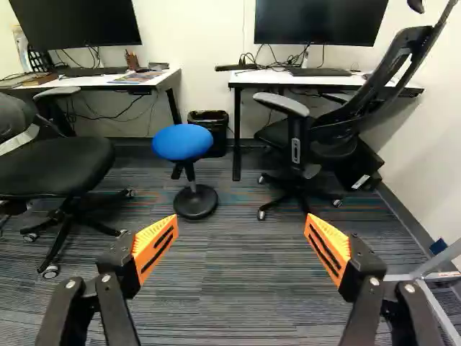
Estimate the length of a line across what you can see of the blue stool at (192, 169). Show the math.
True size ≈ 59.1 cm
Endpoints: (176, 124), (208, 214)
Size in pixels = √((208 − 176)² + (214 − 124)²) = 96 px
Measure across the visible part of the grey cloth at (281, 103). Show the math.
True size ≈ 24.4 cm
Endpoints: (255, 94), (309, 113)
Size in pixels = √((309 − 255)² + (113 − 94)²) = 57 px
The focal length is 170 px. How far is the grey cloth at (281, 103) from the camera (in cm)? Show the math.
Distance = focal length × true size ÷ size in pixels = 170 × 24.4 ÷ 57 = 72.8 cm
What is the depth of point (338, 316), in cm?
77.4
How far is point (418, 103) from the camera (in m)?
1.060
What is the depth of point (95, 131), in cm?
181.0
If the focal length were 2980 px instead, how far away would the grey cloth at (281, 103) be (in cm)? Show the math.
Distance = focal length × true size ÷ size in pixels = 2980 × 24.4 ÷ 57 = 1275.6 cm
